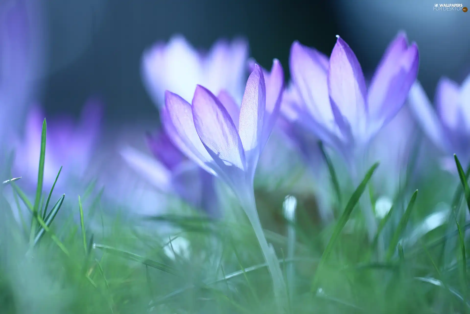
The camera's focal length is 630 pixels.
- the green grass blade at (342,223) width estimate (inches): 0.1
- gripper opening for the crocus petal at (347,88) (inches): 0.5
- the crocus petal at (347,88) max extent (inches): 1.6
